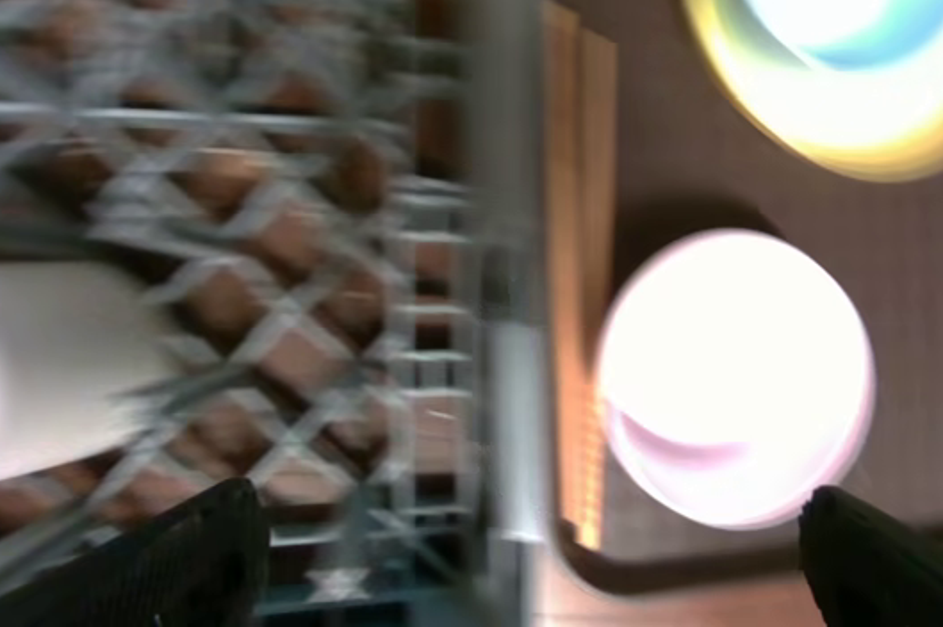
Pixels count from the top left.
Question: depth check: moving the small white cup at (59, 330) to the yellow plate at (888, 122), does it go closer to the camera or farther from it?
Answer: Farther

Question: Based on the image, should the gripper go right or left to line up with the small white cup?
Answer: Left

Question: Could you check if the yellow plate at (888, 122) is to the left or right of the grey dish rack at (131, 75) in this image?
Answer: Right

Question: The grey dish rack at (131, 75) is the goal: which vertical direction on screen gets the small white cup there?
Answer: Up

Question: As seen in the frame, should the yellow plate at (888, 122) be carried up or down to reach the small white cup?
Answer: Down

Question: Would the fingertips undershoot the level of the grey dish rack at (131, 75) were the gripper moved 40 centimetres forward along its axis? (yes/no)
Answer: No

